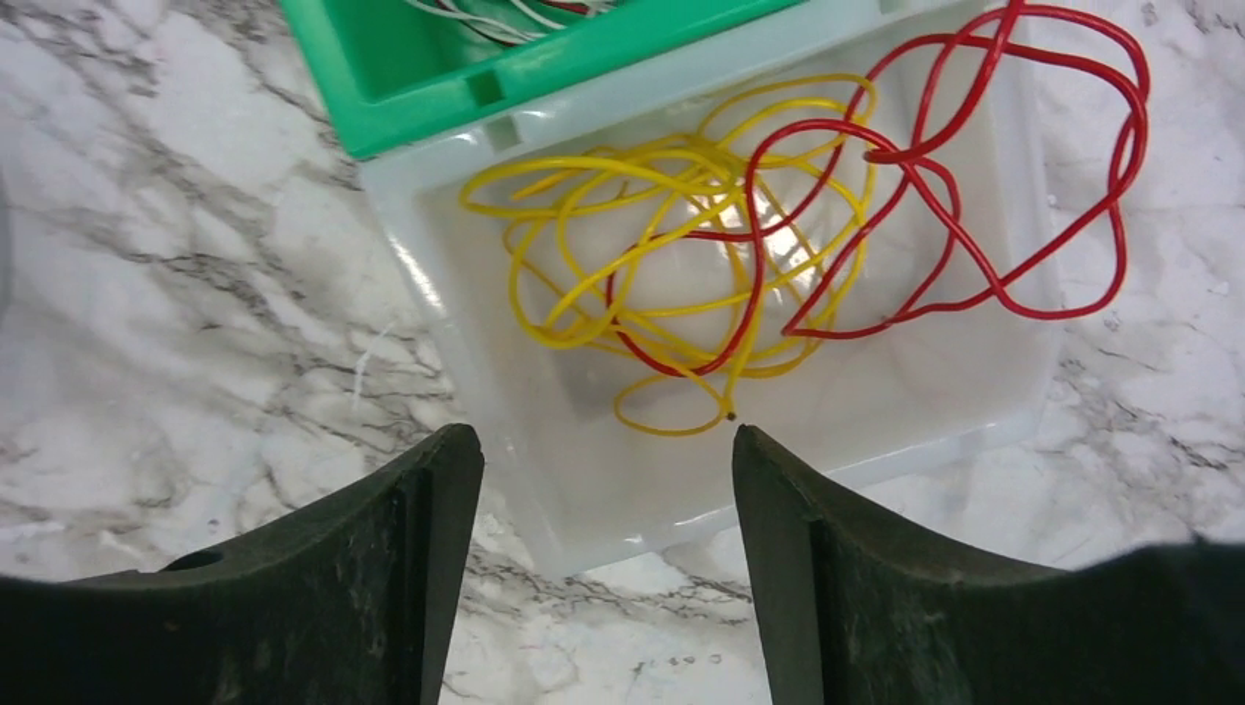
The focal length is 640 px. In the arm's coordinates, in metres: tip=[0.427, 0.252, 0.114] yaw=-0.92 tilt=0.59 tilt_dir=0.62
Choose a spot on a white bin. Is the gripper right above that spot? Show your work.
White bin: pixel (909, 397)
Where the gripper would land: (607, 340)
Offset right in the picture ~ 0.118 m
Offset up in the picture ~ -0.026 m
Picture right, in the arm's axes = (cos(yaw), sin(yaw)) = (cos(-0.92), sin(-0.92)) = (0.606, -0.796)
Picture up, in the arm's axes = (-sin(yaw), cos(yaw)) = (0.796, 0.606)
Move = offset right * picture right + offset up * picture up = 0.118 * (0.606, -0.796) + (-0.026) * (0.796, 0.606) = (0.051, -0.110) m
Goal = tip + move = (0.427, 0.252) + (0.051, -0.110) = (0.478, 0.142) m
Distance to move = sqrt(0.051**2 + (-0.110)**2) = 0.121 m
Lined up (within 0.02 m)? 0.121 >= 0.02, so no
